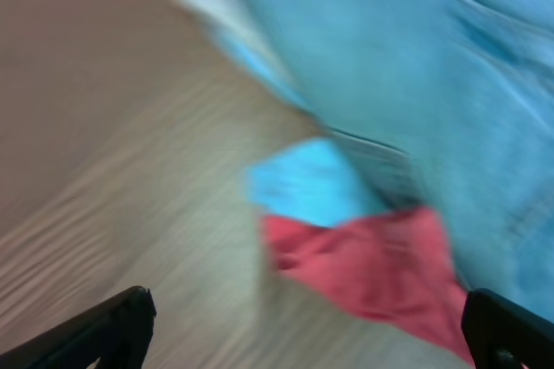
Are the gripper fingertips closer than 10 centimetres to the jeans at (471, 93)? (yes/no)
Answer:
No
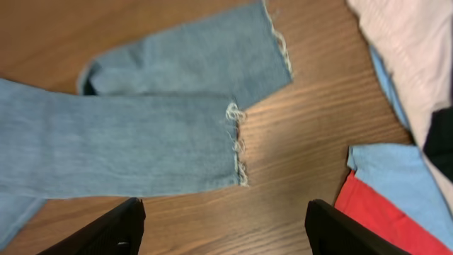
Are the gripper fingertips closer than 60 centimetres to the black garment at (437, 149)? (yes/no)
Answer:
Yes
